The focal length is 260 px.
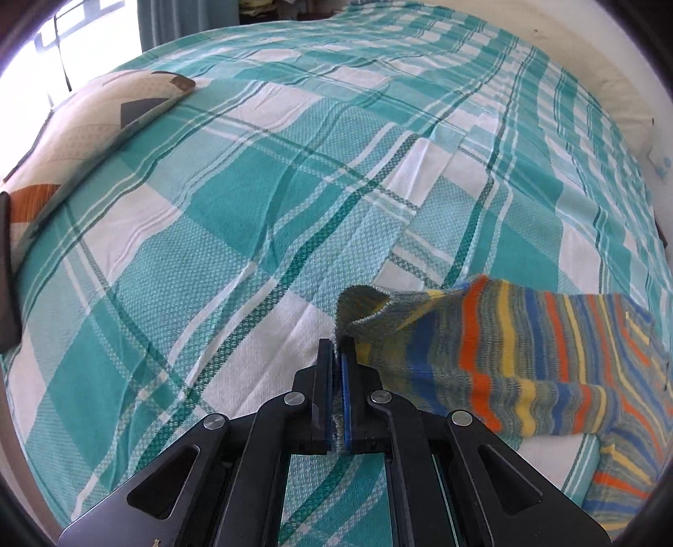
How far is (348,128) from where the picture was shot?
18.8 cm

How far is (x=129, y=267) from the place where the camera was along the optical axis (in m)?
0.128

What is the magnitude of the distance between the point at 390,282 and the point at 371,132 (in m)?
0.131

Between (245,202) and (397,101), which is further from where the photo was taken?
(397,101)

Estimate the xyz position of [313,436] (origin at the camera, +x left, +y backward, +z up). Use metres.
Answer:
(0.005, -0.062, -0.044)

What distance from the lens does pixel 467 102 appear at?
29.1 cm

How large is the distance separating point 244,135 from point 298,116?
0.165 feet

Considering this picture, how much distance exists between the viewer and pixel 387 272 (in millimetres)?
138

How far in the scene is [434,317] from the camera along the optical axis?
119mm

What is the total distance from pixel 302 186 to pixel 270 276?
65mm

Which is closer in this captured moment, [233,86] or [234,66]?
[233,86]

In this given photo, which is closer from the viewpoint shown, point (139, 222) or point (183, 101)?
point (139, 222)

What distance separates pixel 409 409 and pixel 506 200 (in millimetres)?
194

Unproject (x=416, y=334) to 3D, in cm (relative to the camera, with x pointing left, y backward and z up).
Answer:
(-3.9, -11.6, -2.6)

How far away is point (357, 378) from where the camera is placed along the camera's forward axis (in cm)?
8.5

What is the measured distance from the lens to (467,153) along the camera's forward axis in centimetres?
20.1

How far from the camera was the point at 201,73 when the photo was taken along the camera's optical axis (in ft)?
0.856

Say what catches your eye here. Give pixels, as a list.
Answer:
- patterned pillow (84,139)
